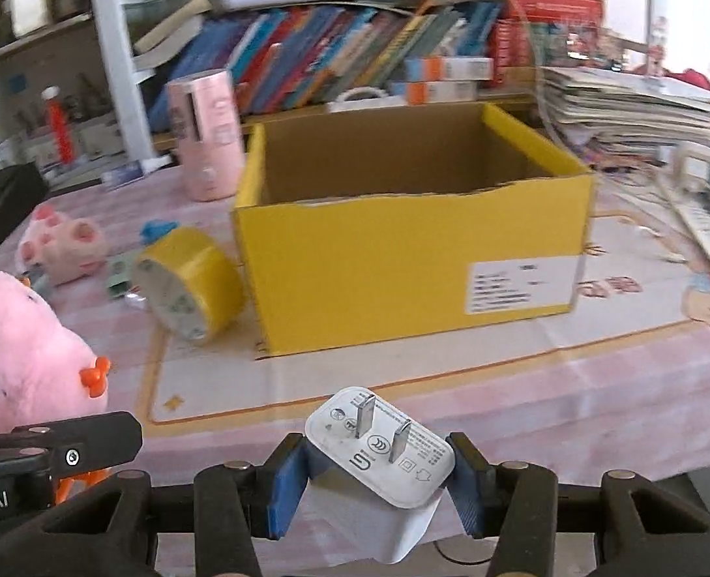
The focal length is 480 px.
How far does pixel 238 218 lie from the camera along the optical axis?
0.961 ft

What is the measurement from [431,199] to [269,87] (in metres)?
0.640

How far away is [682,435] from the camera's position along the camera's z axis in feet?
1.151

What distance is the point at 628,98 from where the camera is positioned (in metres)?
0.590

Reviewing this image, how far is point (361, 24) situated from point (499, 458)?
29.47 inches

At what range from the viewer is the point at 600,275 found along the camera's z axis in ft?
1.349

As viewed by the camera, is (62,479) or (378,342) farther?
(378,342)

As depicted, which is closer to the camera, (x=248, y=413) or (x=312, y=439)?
(x=312, y=439)

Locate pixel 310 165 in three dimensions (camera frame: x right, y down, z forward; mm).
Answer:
(-47, -129, 500)

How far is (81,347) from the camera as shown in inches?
6.00

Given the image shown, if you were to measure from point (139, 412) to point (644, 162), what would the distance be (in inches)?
28.48

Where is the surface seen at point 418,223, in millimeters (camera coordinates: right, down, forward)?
(41, -42, 309)

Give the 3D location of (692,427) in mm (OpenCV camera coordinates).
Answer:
(302, 119, 347)

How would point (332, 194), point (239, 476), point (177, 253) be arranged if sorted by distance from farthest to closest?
point (332, 194), point (177, 253), point (239, 476)

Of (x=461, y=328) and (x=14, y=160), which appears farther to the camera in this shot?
(x=14, y=160)

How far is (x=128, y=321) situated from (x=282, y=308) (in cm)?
18.1

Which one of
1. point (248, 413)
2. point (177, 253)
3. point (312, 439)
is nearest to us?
point (312, 439)

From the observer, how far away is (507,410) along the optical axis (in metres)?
0.303

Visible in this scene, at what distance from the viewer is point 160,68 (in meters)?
0.786

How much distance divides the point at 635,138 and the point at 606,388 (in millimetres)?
507

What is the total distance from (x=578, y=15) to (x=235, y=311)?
0.886 meters

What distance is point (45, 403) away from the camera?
13.4 cm

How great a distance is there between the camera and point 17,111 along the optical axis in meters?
0.926
